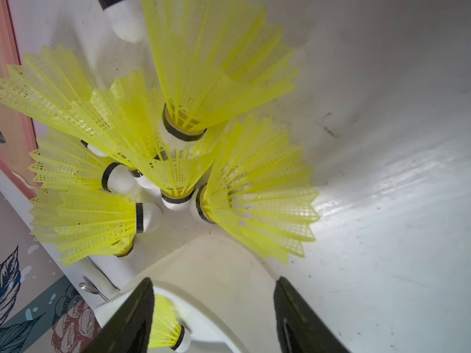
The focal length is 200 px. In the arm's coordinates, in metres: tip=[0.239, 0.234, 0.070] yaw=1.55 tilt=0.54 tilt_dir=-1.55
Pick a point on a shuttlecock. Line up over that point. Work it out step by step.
Shuttlecock: at (257, 196)
Going straight down, the gripper lands at: (256, 214)
Offset right in the picture ≈ 0.003 m
Offset up in the picture ≈ 0.022 m
Picture right, in the arm's axes = (cos(yaw), sin(yaw)) = (cos(1.55), sin(1.55)) = (0.021, 1.000)
Picture up, in the arm's axes = (-sin(yaw), cos(yaw)) = (-1.000, 0.021)
Move = offset right * picture right + offset up * picture up = 0.003 * (0.021, 1.000) + 0.022 * (-1.000, 0.021) = (-0.022, 0.003) m
New position = tip + move = (0.239, 0.234) + (-0.022, 0.003) = (0.217, 0.237) m
Length of the move = sqrt((-0.022)^2 + 0.003^2) = 0.022 m
Lined up before moving (within 0.02 m)? 0.022 >= 0.02, so no
